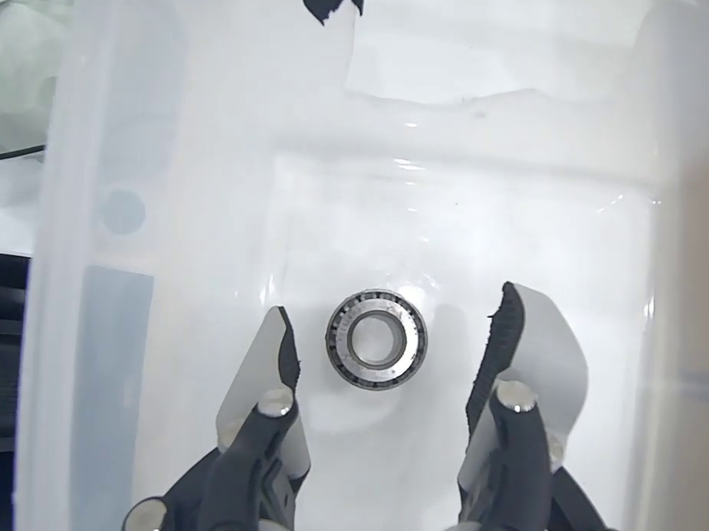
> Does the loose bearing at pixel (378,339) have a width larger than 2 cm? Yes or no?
Yes
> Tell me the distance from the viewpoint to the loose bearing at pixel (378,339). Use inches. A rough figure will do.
Approximately 6 in
